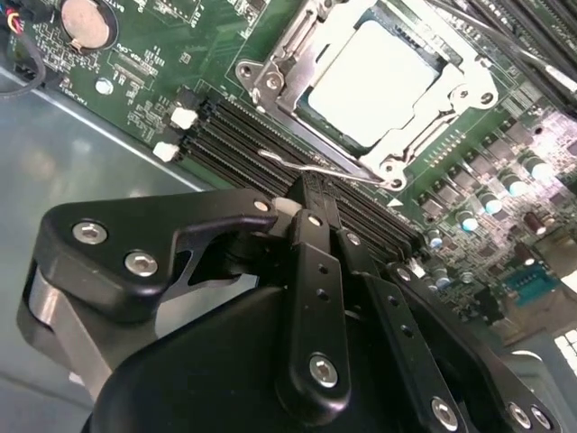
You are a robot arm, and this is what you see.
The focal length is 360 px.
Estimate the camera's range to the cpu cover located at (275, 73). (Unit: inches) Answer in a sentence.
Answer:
The camera is 6.1in from the cpu cover located at (275, 73).
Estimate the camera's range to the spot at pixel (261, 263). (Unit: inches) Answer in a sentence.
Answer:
The camera is 4.4in from the spot at pixel (261, 263).
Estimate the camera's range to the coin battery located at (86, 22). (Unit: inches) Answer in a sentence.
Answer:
The camera is 5.9in from the coin battery located at (86, 22).
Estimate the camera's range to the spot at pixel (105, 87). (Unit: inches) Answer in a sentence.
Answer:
The camera is 6.6in from the spot at pixel (105, 87).
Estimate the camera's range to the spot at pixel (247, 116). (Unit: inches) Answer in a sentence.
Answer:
The camera is 6.8in from the spot at pixel (247, 116).
